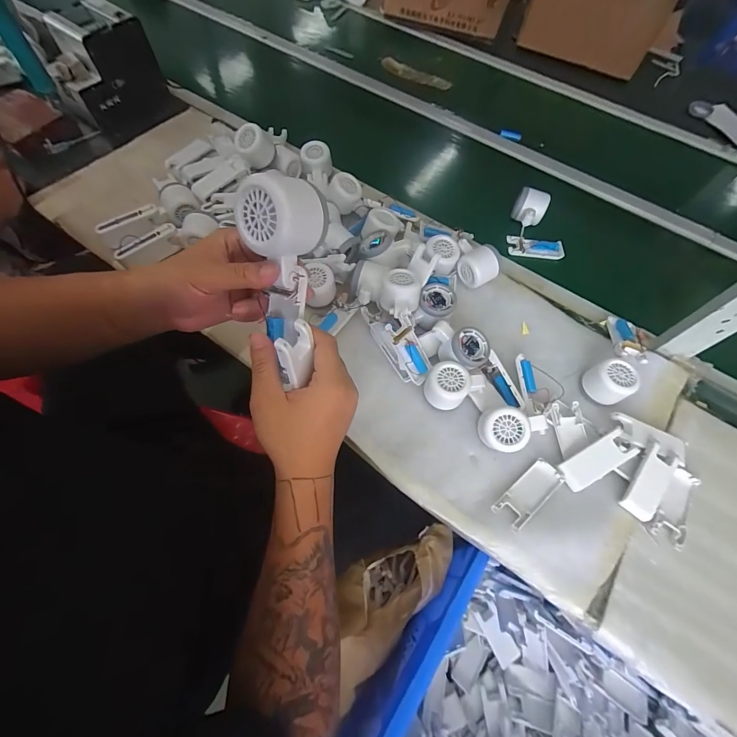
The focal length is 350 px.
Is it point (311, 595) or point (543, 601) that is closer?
point (311, 595)

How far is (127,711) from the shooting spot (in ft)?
0.823

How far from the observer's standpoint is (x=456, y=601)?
44.2cm

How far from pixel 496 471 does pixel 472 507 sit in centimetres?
6.2

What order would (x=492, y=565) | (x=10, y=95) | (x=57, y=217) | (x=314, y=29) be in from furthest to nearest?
(x=314, y=29) → (x=10, y=95) → (x=57, y=217) → (x=492, y=565)

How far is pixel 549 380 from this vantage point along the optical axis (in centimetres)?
50.6

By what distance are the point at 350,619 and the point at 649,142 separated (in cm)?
127.2

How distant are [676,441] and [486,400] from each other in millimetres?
263

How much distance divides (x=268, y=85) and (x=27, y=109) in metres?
0.665

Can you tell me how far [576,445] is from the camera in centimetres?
47.2

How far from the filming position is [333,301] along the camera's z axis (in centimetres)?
56.5

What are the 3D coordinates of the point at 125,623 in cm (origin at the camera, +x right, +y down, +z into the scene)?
(-20.7, 21.8, 29.4)

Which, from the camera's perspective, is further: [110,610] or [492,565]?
[492,565]

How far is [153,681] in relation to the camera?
0.875 feet

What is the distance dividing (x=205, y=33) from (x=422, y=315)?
1.265 meters

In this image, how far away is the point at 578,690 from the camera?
507 mm

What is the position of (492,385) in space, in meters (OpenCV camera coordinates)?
(0.179, 0.025, 0.499)

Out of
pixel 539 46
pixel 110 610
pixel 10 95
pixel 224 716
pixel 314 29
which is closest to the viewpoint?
pixel 224 716

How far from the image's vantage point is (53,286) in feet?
1.042

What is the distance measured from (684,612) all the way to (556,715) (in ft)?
0.883

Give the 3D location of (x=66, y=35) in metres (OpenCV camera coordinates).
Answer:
(-0.577, -0.635, 0.663)

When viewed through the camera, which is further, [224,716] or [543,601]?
[543,601]

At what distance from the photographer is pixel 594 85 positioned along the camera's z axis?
95.1cm
